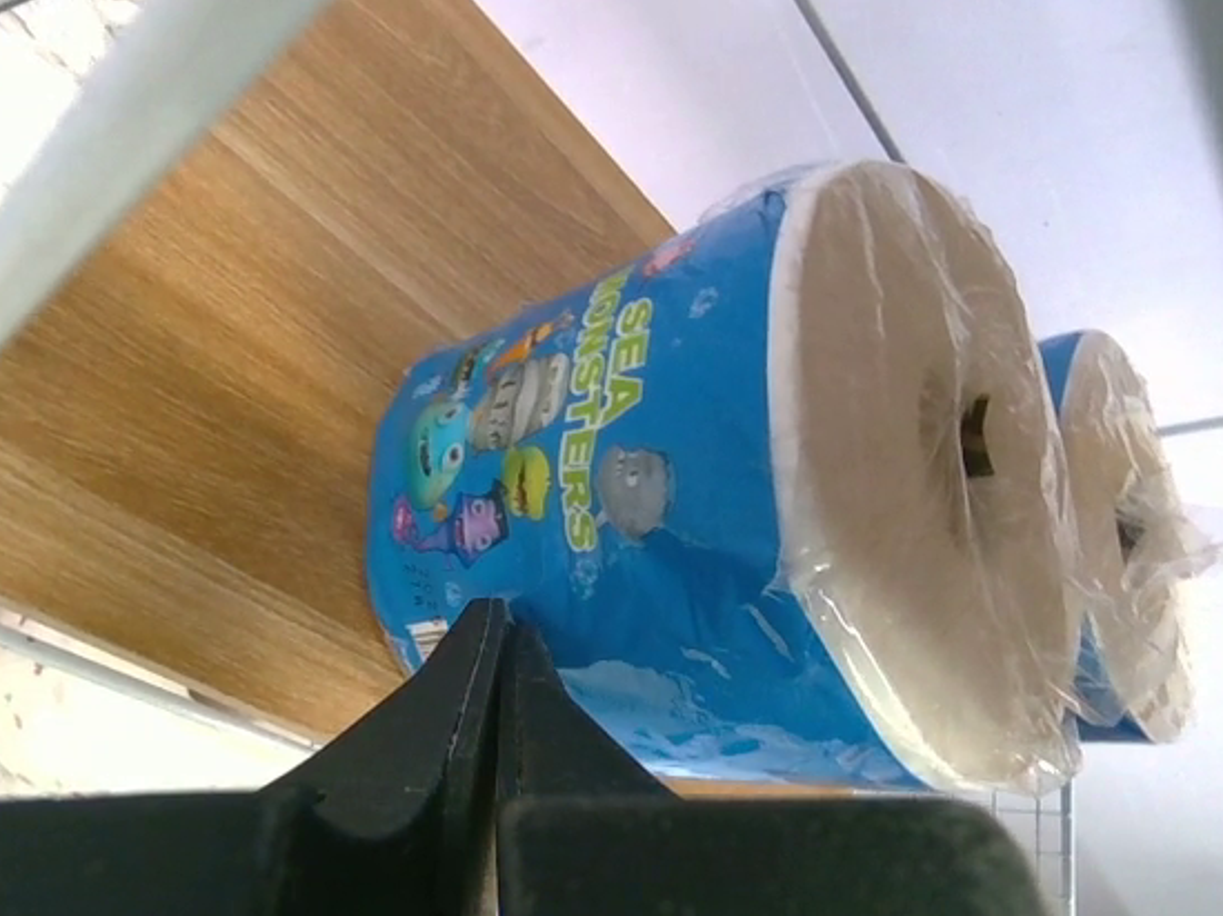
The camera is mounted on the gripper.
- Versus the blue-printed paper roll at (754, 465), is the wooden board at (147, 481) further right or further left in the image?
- left
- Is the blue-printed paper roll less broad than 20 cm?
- yes
